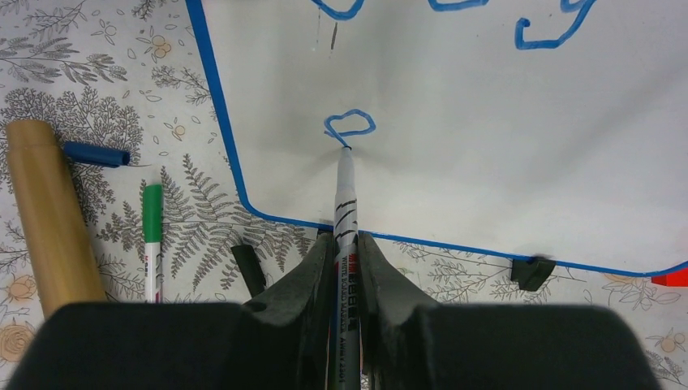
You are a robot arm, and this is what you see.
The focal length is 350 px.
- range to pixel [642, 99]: 0.14 m
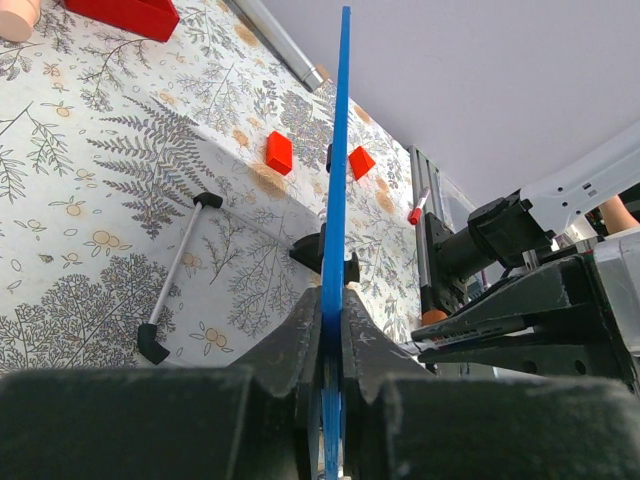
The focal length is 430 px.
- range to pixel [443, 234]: 0.66 m
